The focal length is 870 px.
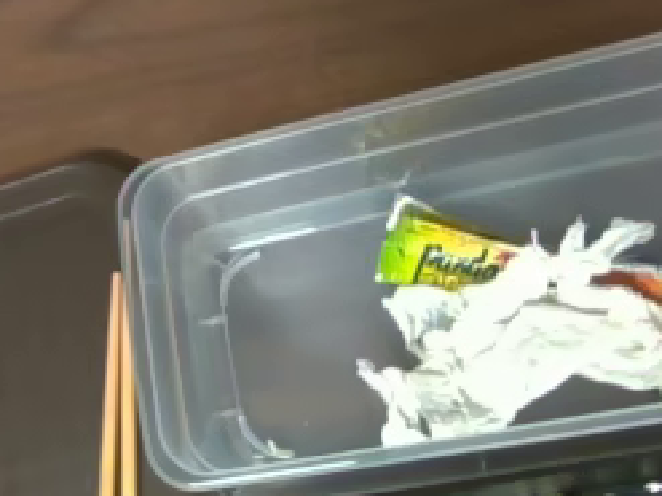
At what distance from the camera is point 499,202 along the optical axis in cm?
43.4

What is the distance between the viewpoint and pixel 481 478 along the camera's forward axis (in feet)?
1.286

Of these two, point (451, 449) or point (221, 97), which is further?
point (221, 97)

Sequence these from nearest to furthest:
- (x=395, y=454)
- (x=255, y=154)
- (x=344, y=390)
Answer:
(x=395, y=454) → (x=255, y=154) → (x=344, y=390)

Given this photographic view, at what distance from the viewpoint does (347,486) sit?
1.252ft

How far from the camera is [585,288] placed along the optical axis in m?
0.380

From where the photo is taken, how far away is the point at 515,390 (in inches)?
15.09

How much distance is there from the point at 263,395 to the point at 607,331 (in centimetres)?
15.0

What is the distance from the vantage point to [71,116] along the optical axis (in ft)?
1.570

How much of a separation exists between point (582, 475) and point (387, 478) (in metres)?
0.081

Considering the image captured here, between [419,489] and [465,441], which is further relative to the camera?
[419,489]

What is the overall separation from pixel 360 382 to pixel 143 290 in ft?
0.402

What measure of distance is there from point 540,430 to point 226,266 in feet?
0.538

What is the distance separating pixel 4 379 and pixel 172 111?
0.171 meters

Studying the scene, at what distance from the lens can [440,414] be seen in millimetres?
378

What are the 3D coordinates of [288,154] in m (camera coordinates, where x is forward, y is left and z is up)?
(0.384, 0.020, 0.041)

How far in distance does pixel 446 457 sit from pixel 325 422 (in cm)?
5.7

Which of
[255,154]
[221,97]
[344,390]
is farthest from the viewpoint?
[221,97]

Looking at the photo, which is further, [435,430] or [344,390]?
[344,390]

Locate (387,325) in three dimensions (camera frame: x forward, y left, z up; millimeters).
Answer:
(419, -24, -36)

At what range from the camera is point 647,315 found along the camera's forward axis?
0.380 m

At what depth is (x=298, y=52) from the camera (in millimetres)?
473

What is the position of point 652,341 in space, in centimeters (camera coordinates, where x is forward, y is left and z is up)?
(38.1, -12.7, -3.8)
